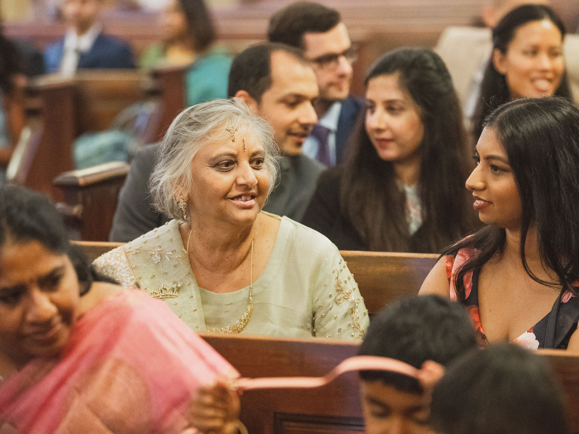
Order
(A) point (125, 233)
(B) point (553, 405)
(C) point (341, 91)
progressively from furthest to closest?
(C) point (341, 91), (A) point (125, 233), (B) point (553, 405)

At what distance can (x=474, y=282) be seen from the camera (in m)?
2.19

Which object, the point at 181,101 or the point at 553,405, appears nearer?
the point at 553,405

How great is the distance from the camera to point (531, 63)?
12.0 feet

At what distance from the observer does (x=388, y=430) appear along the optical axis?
145 centimetres

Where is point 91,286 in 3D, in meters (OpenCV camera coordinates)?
(-0.48, 0.17, 1.84)

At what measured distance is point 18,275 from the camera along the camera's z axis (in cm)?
161

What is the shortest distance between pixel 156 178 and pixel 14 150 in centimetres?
337

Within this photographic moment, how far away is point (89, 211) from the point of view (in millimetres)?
3686

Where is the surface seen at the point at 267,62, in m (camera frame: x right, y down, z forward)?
(-0.10, -0.68, 3.30)

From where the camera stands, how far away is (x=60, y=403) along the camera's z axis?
5.51 ft

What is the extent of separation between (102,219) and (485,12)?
2961 millimetres

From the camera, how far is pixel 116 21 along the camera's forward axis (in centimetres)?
865

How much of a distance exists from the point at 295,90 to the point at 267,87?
0.12 m

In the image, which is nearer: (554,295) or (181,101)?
(554,295)

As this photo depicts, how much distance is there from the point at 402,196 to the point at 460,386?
1907 mm

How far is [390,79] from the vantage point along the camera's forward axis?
3.19 metres

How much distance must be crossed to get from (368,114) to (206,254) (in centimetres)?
116

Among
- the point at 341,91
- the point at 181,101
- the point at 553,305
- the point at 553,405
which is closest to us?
the point at 553,405

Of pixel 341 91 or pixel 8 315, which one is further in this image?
pixel 341 91

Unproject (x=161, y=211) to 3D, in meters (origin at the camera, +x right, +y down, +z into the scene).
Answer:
(-0.43, -0.02, 2.53)

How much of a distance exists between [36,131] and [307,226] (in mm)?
3188

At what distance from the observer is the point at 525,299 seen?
2.10m
